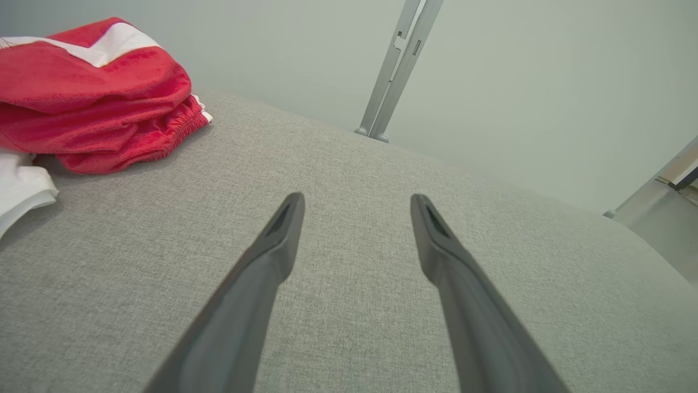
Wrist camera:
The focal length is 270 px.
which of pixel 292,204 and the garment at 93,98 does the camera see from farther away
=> the garment at 93,98
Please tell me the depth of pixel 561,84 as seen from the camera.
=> 27.3 inches
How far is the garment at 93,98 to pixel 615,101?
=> 43.1 inches
